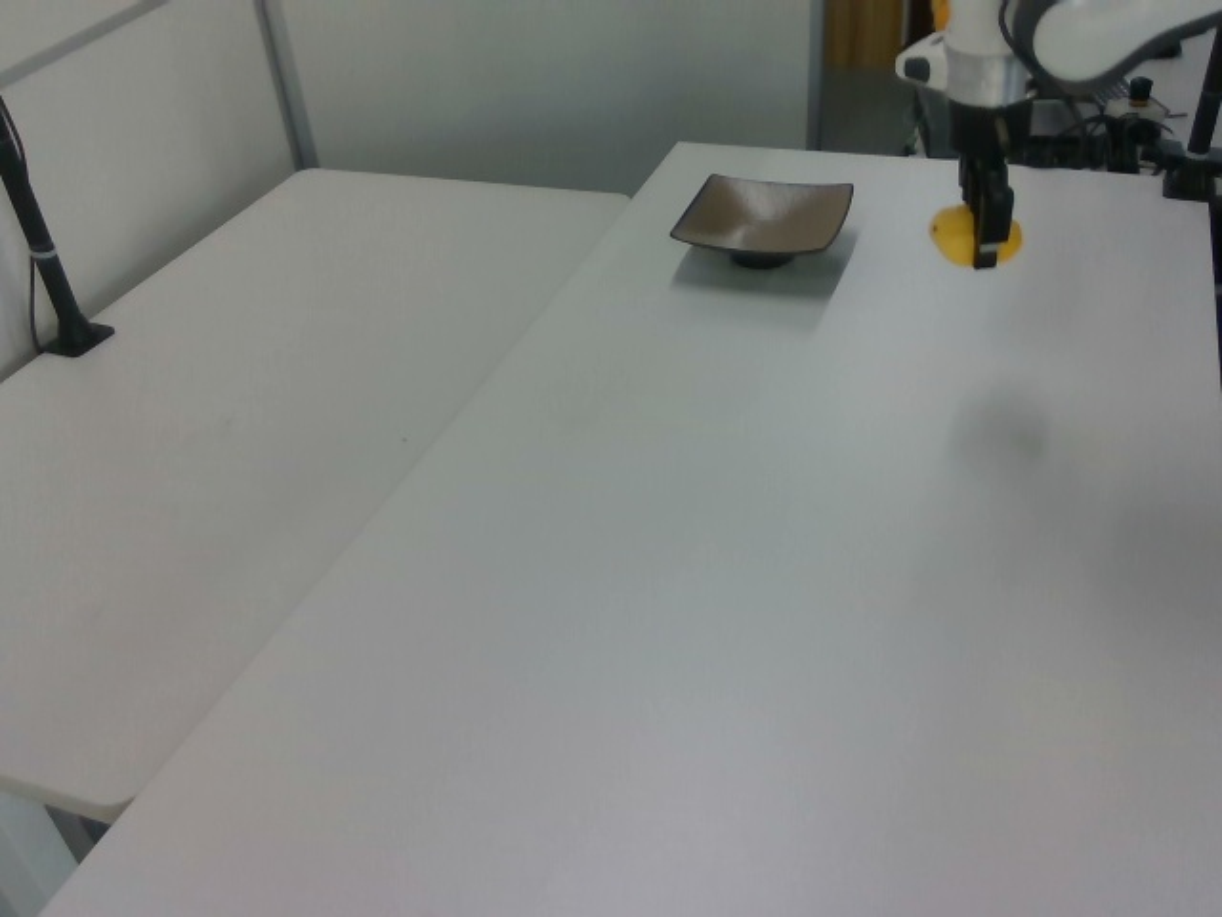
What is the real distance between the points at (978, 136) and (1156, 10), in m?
0.224
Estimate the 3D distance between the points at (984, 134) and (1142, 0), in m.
0.219
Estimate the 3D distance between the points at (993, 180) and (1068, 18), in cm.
22.4
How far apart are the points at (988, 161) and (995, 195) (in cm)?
3.5
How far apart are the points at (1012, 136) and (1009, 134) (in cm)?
0.6
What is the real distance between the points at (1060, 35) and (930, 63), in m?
0.190
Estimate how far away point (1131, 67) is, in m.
0.897
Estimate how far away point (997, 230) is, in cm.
111.7
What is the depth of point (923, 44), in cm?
108.6
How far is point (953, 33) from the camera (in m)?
1.024
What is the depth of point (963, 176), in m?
1.155
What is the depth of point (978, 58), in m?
1.015
